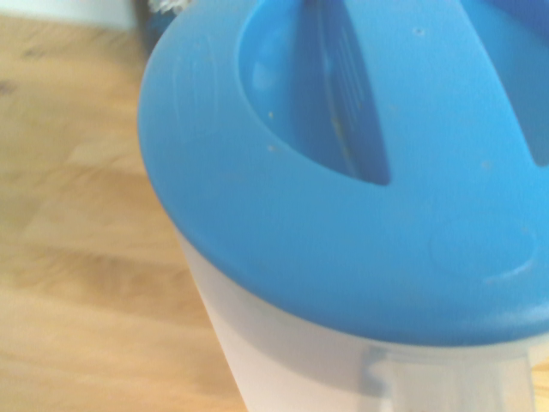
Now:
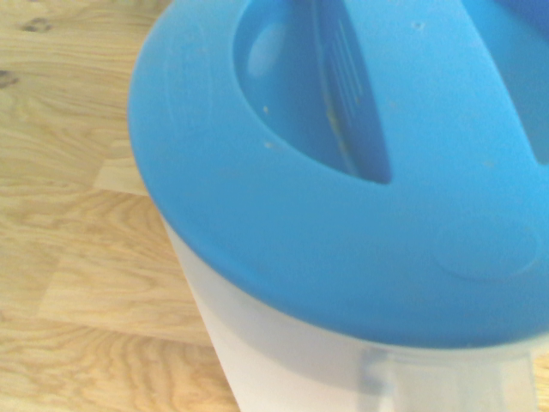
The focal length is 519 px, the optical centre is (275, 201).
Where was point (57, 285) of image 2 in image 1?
[33, 223]
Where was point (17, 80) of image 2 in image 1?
[16, 88]
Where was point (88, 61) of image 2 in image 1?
[70, 78]
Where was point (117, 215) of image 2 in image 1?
[82, 181]
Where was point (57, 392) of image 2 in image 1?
[28, 289]
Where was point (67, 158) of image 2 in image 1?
[48, 142]
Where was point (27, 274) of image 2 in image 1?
[13, 216]
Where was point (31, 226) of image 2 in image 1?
[18, 185]
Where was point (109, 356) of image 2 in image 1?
[67, 268]
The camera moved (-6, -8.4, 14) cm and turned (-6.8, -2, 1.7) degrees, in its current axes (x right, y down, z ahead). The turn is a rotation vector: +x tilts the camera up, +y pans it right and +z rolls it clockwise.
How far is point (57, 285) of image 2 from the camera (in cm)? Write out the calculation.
In image 1: (33, 223)
Lens distortion: small
Corrected for the turn = (33, 223) rotated by (6.8, 2, -1.7) degrees = (54, 168)
Disparity in y = 168 − 285 = -117 px
Pixels from centre = 168 − 201 = -33 px
Depth = (focal length × move down − pixels from centre × move ahead) ÷ disparity = (519 × (-8.4) − (-33) × 14) ÷ (-117) = (-4359.6 − (-462)) ÷ (-117) = -3897.6 ÷ (-117) = 33.3 cm
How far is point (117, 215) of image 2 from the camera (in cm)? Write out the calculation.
In image 1: (82, 181)
Lens distortion: small
Corrected for the turn = (82, 181) rotated by (6.8, 2, -1.7) degrees = (99, 125)
Disparity in y = 125 − 215 = -90 px
Pixels from centre = 125 − 201 = -76 px
Depth = (focal length × move down − pixels from centre × move ahead) ÷ disparity = (519 × (-8.4) − (-76) × 14) ÷ (-90) = (-4359.6 − (-1064)) ÷ (-90) = -3295.6 ÷ (-90) = 36.6 cm
